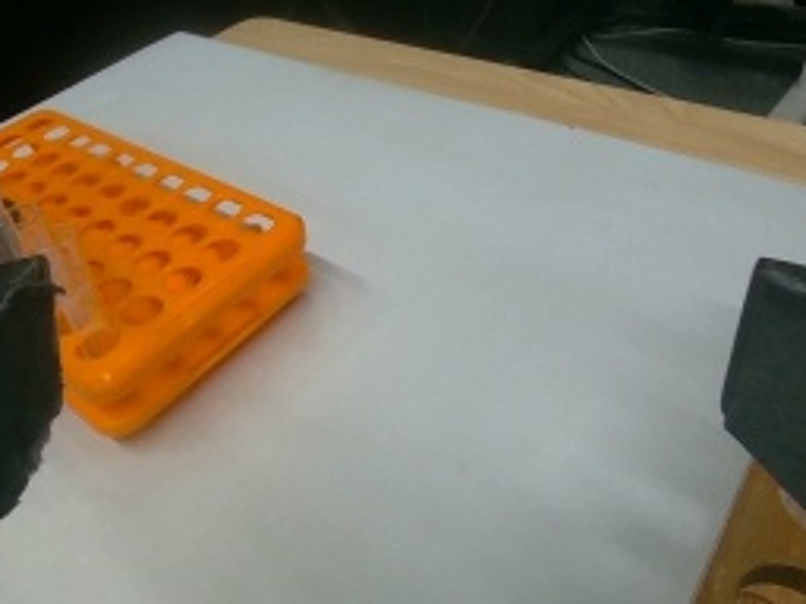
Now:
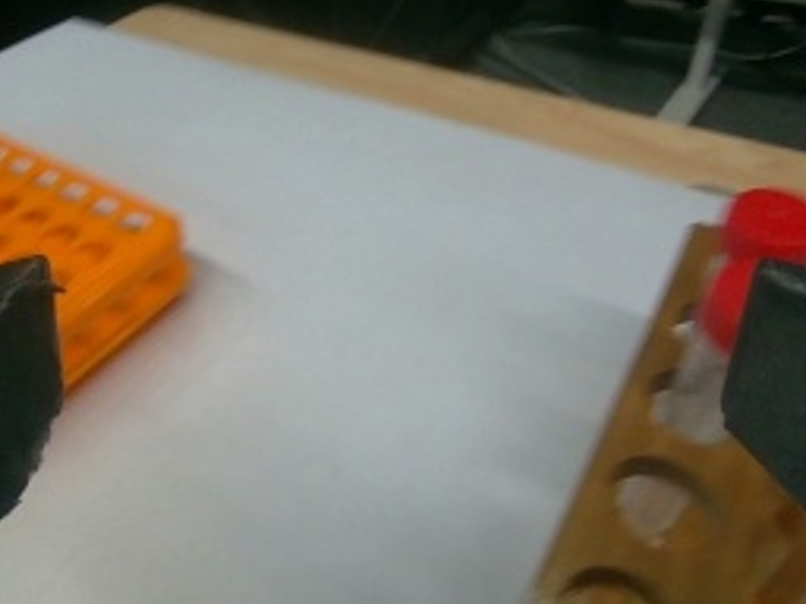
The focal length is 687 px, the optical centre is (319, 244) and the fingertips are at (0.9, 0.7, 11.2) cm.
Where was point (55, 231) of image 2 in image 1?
[182, 230]
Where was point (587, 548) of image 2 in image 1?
[756, 546]
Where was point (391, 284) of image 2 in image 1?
[509, 286]
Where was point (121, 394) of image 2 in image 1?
[245, 387]
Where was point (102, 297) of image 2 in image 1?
[231, 293]
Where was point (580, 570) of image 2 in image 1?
[752, 568]
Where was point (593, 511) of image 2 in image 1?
[759, 507]
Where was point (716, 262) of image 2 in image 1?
out of view
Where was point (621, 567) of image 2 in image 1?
[796, 566]
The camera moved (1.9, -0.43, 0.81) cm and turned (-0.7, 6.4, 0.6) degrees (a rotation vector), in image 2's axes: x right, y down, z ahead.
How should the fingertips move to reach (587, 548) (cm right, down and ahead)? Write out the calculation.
Same point in image 1: (756, 546)
Lens distortion: small
Corrected for the turn = (756, 546) rotated by (0.7, -6.4, -0.6) degrees = (656, 514)
Shift in x = 656 - 587 = 69 px
Pixels from centre = 656 - 319 = 337 px
Depth = (focal length * move right - pixels from centre * move ahead) / shift = (687 * 1.9 - 337 * 0.81) / 69 = (1305.3 - 272.97) / 69 = 1032.33 / 69 = 15.0 cm
Right of the camera = (x - centre x) * depth / focal length = (587 - 319) * 15.0 / 687 = 5.9 cm
Down from the camera = (y - centre y) * depth / focal length = (548 - 244) * 15.0 / 687 = 6.6 cm
From the fingertips = (right, down, depth) - fingertips = (5.9, 6.6, 15.0) - (0.9, 0.7, 11.2) = (5.0, 5.9, 3.8) cm
If I closed now, would that point be between the fingertips? no
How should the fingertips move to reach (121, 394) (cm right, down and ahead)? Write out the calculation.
Same point in image 1: (245, 387)
Lens distortion: small
Corrected for the turn = (245, 387) rotated by (0.7, -6.4, -0.6) degrees = (168, 382)
Shift in x = 168 - 121 = 47 px
Pixels from centre = 168 - 319 = -151 px
Depth = (focal length * move right - pixels from centre * move ahead) / shift = (687 * 1.9 - (-151) * 0.81) / 47 = (1305.3 - (-122.31)) / 47 = 1427.61 / 47 = 30.4 cm
Right of the camera = (x - centre x) * depth / focal length = (121 - 319) * 30.4 / 687 = -8.8 cm
Down from the camera = (y - centre y) * depth / focal length = (394 - 244) * 30.4 / 687 = 6.6 cm
From the fingertips = (right, down, depth) - fingertips = (-8.8, 6.6, 30.4) - (0.9, 0.7, 11.2) = (-9.7, 5.9, 19.2) cm
If I closed now, would that point be between the fingertips? no
